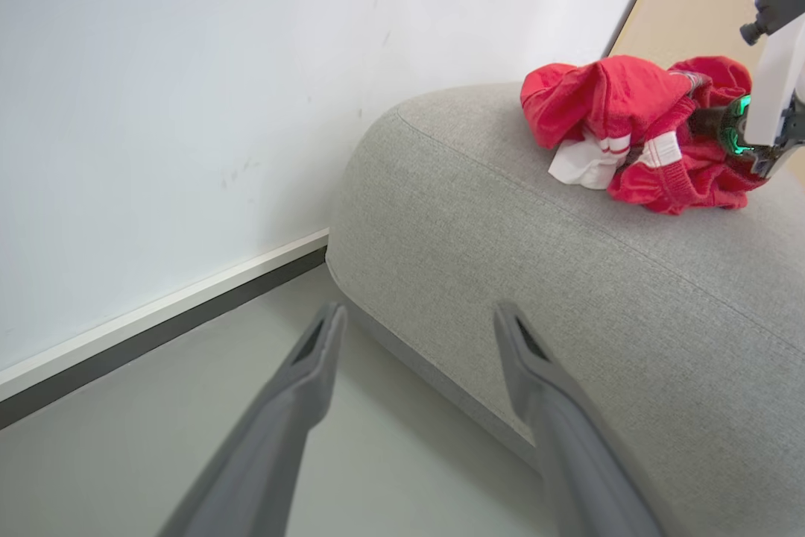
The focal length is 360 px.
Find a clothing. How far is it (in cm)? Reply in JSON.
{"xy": [627, 101], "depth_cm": 24.8}
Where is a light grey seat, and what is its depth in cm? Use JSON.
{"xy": [703, 310], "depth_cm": 26.6}
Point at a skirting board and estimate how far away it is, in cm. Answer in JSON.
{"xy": [10, 381], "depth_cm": 32.5}
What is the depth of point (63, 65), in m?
0.246
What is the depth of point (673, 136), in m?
0.249
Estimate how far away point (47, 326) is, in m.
0.338
